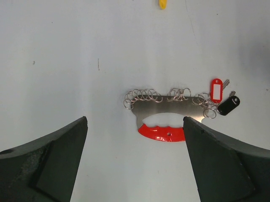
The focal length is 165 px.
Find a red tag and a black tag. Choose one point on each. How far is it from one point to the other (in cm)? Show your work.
Red tag: at (216, 90), depth ≈ 31.9 cm
Black tag: at (228, 105), depth ≈ 31.4 cm
Gap across the image ≈ 3.7 cm
Depth gap = 31.9 - 31.4 = 0.5 cm
Total distance = sqrt(gap across the image^2 + depth gap^2) = sqrt(3.7^2 + 0.5^2) = 3.7 cm
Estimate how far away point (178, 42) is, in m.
0.33
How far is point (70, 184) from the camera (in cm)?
11.3
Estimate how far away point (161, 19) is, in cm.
33.9
